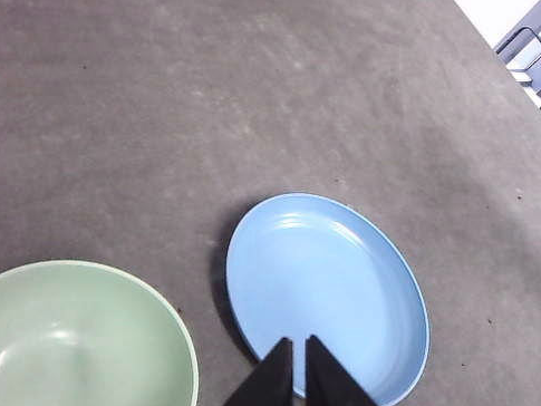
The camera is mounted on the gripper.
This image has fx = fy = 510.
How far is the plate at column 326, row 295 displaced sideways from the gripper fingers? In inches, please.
0.9 in to the right.
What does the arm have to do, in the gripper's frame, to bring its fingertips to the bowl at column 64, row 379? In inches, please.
5.8 in to the left; 4.9 in down; 6.2 in forward.
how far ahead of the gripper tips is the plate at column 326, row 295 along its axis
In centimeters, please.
29.6 cm.
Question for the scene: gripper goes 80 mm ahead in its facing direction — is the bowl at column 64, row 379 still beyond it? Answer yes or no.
Yes.
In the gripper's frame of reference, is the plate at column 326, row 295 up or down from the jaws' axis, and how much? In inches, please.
5.5 in down.
